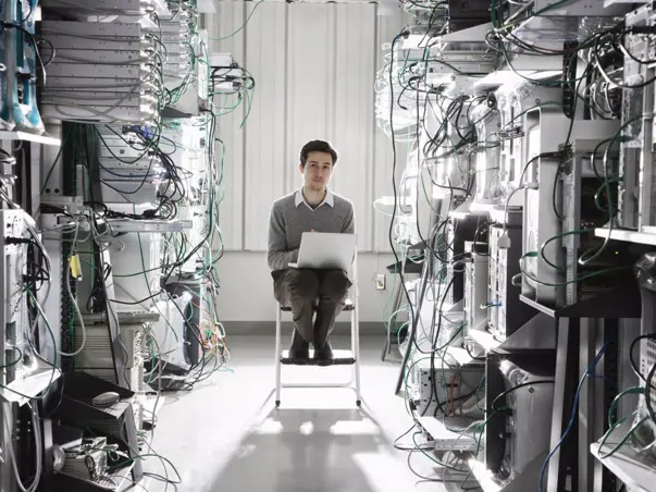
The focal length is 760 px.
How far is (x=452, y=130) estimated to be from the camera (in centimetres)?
384

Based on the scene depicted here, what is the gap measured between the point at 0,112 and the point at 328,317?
7.73 ft

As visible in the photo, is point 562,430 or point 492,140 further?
point 492,140

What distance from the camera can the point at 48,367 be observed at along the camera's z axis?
2372 millimetres

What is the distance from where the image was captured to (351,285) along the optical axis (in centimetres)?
435

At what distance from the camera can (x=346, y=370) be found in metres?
5.20

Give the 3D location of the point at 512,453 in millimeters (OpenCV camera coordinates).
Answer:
(653, 732, 2690)

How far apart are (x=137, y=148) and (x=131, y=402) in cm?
113

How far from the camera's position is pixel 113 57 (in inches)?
105

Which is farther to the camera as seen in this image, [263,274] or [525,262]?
[263,274]

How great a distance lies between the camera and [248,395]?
452cm

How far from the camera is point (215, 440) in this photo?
3677 mm

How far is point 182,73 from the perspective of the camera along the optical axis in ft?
12.0

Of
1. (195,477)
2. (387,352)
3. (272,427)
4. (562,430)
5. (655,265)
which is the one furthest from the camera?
(387,352)

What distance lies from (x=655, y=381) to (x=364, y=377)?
10.6 ft

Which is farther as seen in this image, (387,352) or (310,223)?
(387,352)

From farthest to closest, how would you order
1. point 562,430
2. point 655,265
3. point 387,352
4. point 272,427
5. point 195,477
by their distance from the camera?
point 387,352 > point 272,427 > point 195,477 > point 562,430 > point 655,265

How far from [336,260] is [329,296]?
20cm

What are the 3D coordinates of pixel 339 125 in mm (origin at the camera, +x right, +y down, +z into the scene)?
(98, -986, 6257)

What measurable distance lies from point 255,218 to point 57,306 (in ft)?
11.2

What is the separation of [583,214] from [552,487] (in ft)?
2.74

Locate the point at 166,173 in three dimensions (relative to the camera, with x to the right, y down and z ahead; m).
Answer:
(-0.78, -0.35, 3.70)

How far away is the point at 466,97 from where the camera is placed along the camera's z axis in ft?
11.7
